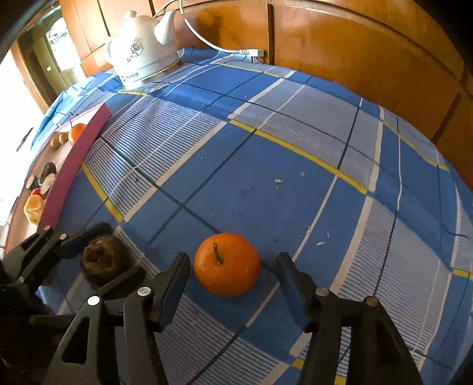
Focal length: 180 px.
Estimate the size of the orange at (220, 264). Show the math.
Actual size: about 3.8 cm
Opposite edges: (193, 264), (259, 264)
Size in pixels = 259 - 193 = 66 px
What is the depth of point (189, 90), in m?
0.235
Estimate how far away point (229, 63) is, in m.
0.288
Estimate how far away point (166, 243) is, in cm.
13.3
